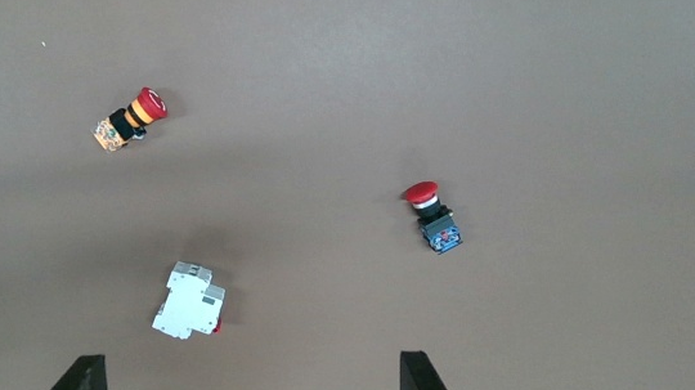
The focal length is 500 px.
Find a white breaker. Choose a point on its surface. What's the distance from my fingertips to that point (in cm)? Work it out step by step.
Where the fingertips would meet: at (253, 362), depth ≈ 16.4 cm
White breaker: at (193, 304), depth ≈ 56.3 cm
Forward = object depth - fingertip depth = 56.3 - 16.4 = 39.9 cm
Right of the fingertips ≈ -9.4 cm
Down from the fingertips ≈ 8.0 cm
Total distance = √(forward² + right² + down²) = √(39.9² + (-9.4)² + 8.0²) = 41.8 cm
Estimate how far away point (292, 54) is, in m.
0.550
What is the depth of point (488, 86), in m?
0.560
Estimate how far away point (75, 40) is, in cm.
54.3
